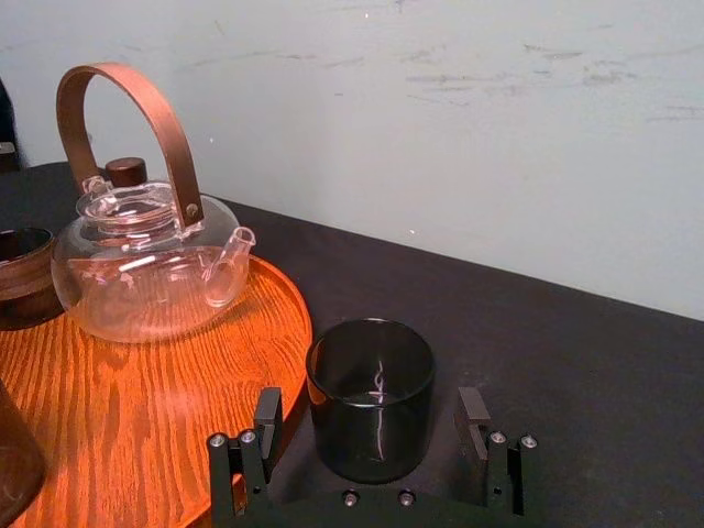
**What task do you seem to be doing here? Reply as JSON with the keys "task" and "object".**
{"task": "reaching to grasp or release", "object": "dark glossy cup"}

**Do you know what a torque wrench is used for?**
A torque wrench is used to tighten a bolt or nut to a specific torque.

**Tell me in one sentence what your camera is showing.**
A clear glass teapot with an arched handle sits on a round wooden tray, with a dark glossy cup between the gripper's jaws and a pale, scuffed wall behind.

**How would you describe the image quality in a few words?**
Fairly sharp, slightly grainy

**Relative to the camera, is the large round orange-brown wooden tray near (132, 424) farther off than point (198, 99)?**
no

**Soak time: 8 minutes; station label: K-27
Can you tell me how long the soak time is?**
The soak time is 8 minutes.

**Tell me which of point (623, 193) and the flat matte black bench near (571, 375) sits nearer to the lens.**
the flat matte black bench near (571, 375)

